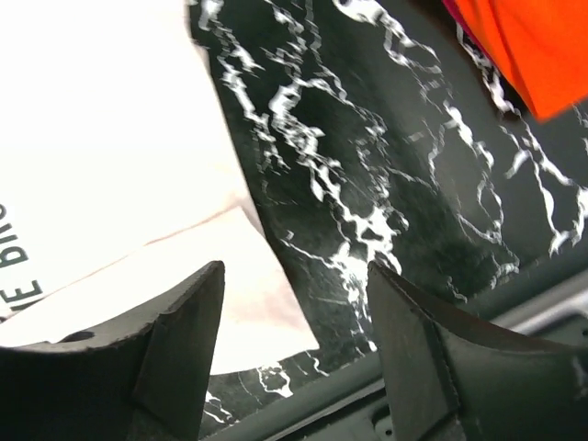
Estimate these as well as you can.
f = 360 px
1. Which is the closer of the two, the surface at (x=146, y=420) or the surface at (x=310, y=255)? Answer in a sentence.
Looking at the surface at (x=146, y=420) and the surface at (x=310, y=255), the camera sits closer to the surface at (x=146, y=420).
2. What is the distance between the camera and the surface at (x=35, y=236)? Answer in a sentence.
From the viewpoint of this photo, the surface at (x=35, y=236) is 263 mm away.
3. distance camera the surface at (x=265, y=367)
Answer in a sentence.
The surface at (x=265, y=367) lies at roughly 301 mm from the camera.
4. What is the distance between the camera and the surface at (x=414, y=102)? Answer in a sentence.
The surface at (x=414, y=102) sits 257 mm from the camera.
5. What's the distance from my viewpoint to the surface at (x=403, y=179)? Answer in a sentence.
From the viewpoint of this photo, the surface at (x=403, y=179) is 269 mm away.
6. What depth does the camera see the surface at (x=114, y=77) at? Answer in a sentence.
From the lens, the surface at (x=114, y=77) is about 240 mm away.
